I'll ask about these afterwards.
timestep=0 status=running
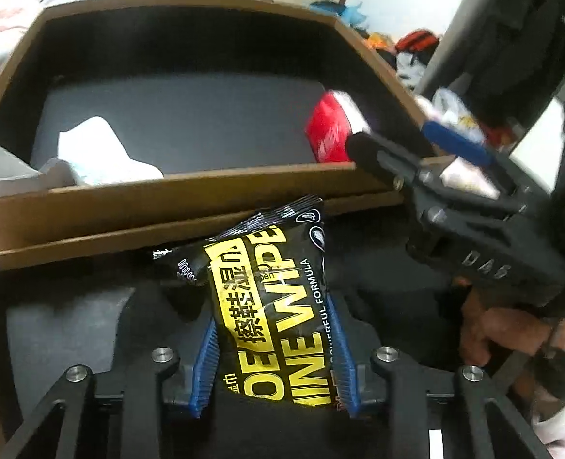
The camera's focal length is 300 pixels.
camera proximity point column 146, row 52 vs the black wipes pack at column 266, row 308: black wipes pack at column 266, row 308
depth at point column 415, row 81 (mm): 1240
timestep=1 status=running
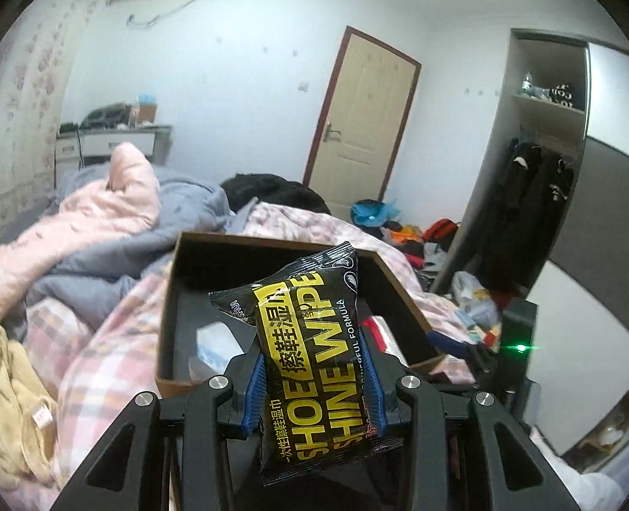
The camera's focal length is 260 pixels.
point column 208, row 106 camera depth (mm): 1673
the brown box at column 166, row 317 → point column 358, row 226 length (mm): 2086
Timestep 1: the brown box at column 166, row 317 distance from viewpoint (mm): 224
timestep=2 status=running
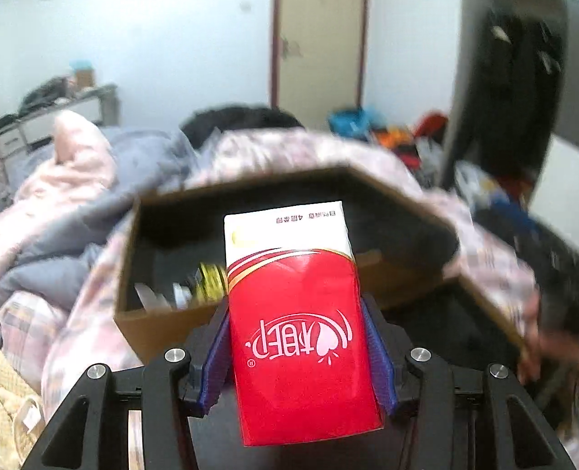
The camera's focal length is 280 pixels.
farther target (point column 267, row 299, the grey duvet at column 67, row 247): grey duvet at column 67, row 247
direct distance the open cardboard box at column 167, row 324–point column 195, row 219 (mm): 221
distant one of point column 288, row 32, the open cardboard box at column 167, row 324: point column 288, row 32
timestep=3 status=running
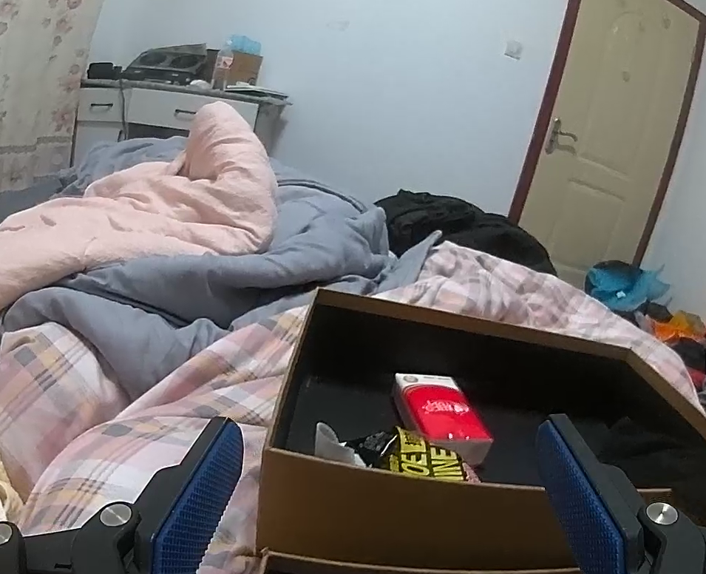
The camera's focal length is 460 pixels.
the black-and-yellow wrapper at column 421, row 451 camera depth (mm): 243
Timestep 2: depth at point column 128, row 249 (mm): 236
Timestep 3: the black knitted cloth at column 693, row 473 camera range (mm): 182
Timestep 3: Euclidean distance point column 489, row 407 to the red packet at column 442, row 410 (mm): 90
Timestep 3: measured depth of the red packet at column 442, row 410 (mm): 331
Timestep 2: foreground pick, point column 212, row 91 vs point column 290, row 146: point column 290, row 146
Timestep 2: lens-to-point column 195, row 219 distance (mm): 373
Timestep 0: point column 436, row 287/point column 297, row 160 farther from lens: point column 297, row 160
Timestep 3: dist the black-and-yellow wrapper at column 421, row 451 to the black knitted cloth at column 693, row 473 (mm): 160
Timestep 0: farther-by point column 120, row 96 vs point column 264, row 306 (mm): 107
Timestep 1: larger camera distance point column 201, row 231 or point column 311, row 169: point column 311, row 169
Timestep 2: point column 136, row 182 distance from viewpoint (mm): 448
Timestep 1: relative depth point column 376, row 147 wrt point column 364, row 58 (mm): 510
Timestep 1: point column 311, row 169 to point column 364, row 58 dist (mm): 1205
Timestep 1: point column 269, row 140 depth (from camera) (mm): 2001
